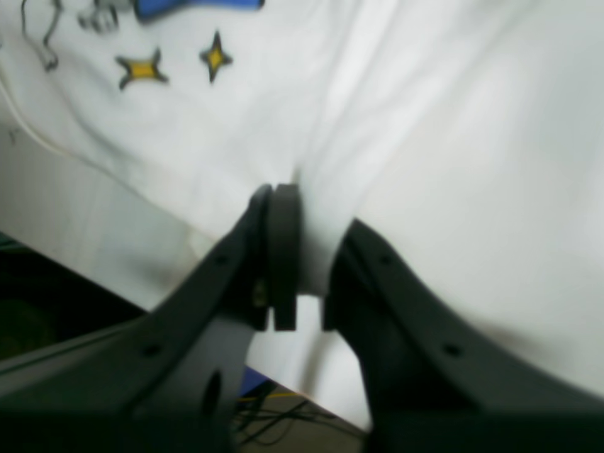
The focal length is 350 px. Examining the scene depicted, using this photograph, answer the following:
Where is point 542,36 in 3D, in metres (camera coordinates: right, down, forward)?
(0.085, -0.067, 0.120)

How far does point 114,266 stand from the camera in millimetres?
246

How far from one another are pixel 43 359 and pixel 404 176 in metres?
0.292

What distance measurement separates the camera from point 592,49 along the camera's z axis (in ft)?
0.367

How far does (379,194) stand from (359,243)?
6.7cm

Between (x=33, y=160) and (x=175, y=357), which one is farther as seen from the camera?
(x=33, y=160)

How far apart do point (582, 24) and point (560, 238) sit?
0.237 ft

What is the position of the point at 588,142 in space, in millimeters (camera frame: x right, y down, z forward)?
(96, -28, 114)

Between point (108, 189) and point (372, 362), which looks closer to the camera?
point (372, 362)

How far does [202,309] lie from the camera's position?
6.8 cm

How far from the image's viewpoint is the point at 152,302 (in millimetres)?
229

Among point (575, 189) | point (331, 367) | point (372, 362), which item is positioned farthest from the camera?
point (331, 367)

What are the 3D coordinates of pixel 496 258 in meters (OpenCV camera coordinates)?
(0.075, 0.012, 0.132)

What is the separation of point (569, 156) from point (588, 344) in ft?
0.220

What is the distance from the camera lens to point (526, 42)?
0.122 meters

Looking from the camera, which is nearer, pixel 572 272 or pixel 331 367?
pixel 572 272

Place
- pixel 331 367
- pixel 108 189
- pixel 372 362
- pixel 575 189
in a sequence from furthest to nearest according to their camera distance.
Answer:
pixel 108 189
pixel 331 367
pixel 575 189
pixel 372 362

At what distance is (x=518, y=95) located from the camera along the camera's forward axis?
0.411ft

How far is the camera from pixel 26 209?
0.301 m

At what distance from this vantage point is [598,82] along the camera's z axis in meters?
0.111

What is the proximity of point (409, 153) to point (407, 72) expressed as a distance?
31 millimetres

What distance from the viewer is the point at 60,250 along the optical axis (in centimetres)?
27.9

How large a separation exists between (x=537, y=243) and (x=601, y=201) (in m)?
0.023
